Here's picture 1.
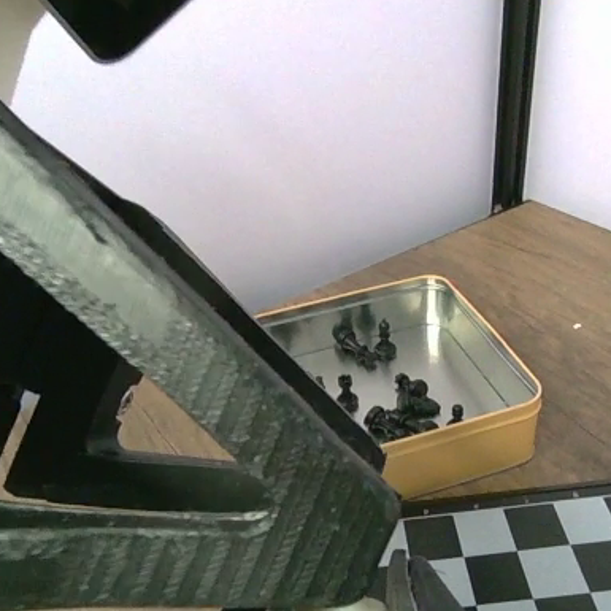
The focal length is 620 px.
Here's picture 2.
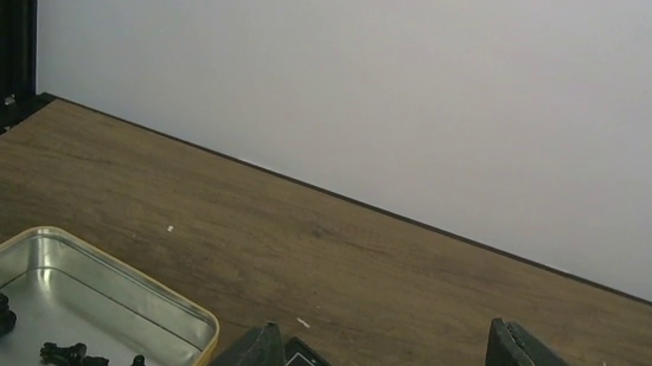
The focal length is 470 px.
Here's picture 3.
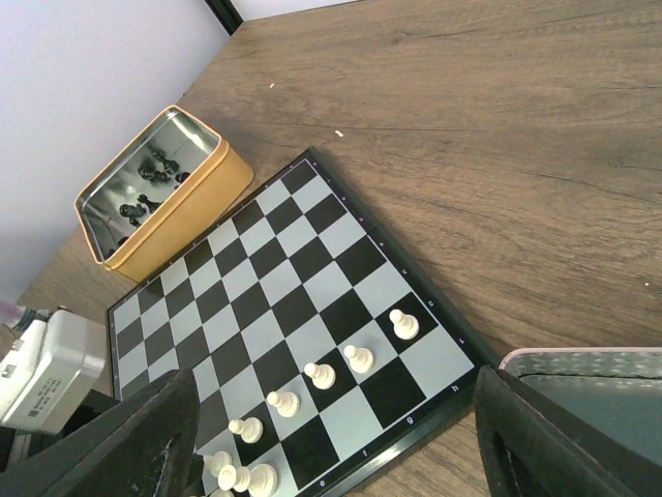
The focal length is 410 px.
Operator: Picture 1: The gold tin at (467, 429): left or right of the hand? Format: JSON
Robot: {"result": "right"}
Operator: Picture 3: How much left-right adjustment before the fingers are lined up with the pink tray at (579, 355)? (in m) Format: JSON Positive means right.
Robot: {"right_m": 0.113}
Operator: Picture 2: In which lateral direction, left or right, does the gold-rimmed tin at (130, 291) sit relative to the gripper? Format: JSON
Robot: {"result": "left"}
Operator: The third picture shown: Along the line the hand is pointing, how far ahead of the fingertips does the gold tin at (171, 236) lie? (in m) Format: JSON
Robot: {"result_m": 0.313}
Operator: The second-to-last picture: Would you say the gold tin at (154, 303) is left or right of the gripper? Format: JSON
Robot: {"result": "left"}
